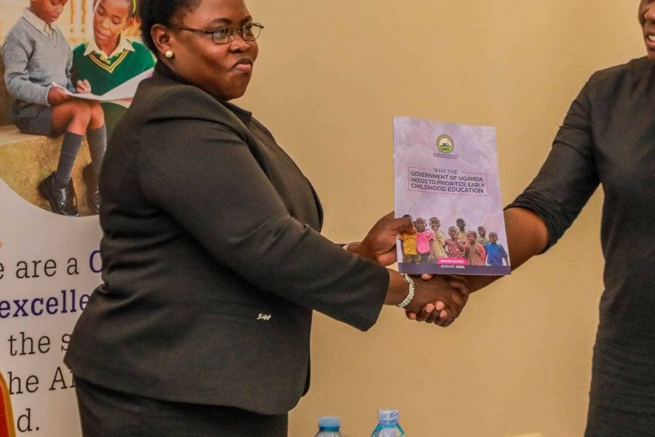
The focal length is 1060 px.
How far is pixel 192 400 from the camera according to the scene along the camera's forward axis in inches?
91.4

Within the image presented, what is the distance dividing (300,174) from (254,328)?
534 millimetres

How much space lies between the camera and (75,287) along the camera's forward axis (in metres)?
3.14

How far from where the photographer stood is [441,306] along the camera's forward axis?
2766 mm

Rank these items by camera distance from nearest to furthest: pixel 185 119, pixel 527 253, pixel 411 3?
pixel 185 119 → pixel 527 253 → pixel 411 3

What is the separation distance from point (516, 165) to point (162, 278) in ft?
7.99

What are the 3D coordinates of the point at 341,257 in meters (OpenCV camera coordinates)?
(0.03, 0.09, 2.47)

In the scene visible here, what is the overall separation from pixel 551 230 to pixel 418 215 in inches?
24.5

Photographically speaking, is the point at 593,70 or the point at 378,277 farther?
the point at 593,70

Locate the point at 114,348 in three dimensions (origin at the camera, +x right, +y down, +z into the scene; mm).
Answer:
(-483, 292, 2401)

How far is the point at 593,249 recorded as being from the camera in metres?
4.76

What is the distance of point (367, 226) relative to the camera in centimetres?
408

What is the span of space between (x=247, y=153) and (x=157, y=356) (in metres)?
0.50

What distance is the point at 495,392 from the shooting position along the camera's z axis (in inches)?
177

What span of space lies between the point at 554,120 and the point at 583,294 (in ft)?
2.60

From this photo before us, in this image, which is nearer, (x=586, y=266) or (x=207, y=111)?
(x=207, y=111)

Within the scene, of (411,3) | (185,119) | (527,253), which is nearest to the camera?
(185,119)

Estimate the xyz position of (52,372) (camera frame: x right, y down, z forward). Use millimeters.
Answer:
(-803, 450, 3101)

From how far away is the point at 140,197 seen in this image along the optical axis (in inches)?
95.8

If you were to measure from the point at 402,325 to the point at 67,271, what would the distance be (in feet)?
5.04

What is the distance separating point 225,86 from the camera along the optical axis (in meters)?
2.64

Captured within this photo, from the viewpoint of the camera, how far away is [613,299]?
2.66 metres
